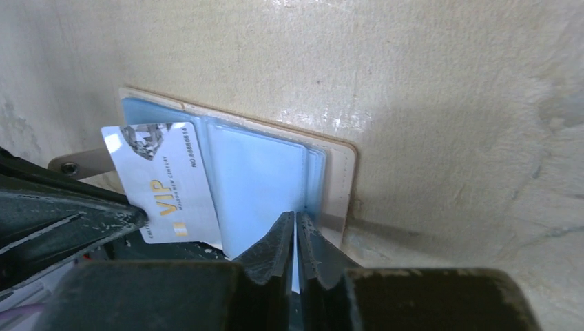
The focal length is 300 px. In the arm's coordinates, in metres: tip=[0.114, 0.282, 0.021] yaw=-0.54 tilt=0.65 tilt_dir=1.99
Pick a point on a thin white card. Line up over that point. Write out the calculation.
Thin white card: pixel (155, 153)
Spot straight below the gripper: (307, 209)
Error right in the image ≈ -0.081 m
Error up in the image ≈ 0.024 m
Image right, in the arm's axes = (cos(yaw), sin(yaw)) = (cos(-0.54), sin(-0.54)) = (0.858, -0.514)
Image up, in the arm's axes = (-sin(yaw), cos(yaw)) = (0.514, 0.858)
Move = error right × image right + error up × image up = -0.081 × (0.858, -0.514) + 0.024 × (0.514, 0.858) = (-0.057, 0.062) m
Goal = tip + move = (0.114, 0.282) + (-0.057, 0.062) = (0.057, 0.344) m
Distance to move = √((-0.057)² + 0.062²) = 0.084 m
Lined up to begin with (within 0.02 m)? 0.084 ≥ 0.02, so no
